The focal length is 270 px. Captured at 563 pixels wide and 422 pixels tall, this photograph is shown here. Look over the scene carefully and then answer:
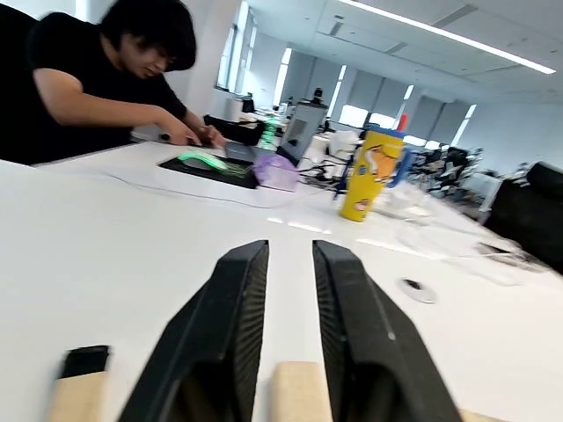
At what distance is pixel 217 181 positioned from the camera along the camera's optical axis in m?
0.640

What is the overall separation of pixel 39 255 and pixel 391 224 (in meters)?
0.661

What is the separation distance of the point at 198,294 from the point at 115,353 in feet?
0.584

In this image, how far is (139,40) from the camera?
0.770m

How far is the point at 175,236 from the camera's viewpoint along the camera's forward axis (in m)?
0.357

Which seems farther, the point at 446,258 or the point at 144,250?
the point at 446,258

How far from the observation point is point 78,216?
0.339 meters

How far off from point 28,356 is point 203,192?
15.91 inches

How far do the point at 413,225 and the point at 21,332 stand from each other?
758 millimetres

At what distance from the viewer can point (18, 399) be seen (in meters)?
0.147

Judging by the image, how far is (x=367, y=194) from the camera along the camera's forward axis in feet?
1.989

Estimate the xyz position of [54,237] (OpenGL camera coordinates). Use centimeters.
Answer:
(-25.2, -0.9, -28.9)

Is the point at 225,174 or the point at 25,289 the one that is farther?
the point at 225,174

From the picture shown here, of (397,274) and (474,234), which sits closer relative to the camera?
(397,274)

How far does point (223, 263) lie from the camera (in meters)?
0.074

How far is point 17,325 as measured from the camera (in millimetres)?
187

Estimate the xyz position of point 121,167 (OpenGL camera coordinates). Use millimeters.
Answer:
(-347, 131, -562)

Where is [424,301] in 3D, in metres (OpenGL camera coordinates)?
(0.191, -0.101, -0.371)

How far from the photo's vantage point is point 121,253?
29.5 centimetres

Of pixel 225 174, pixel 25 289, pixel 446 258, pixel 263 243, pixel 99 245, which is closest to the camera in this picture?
pixel 263 243

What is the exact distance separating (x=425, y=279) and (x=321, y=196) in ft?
1.276

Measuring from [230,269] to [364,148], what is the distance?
579 mm

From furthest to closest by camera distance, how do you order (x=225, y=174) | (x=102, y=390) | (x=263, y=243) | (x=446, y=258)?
(x=225, y=174) → (x=446, y=258) → (x=102, y=390) → (x=263, y=243)
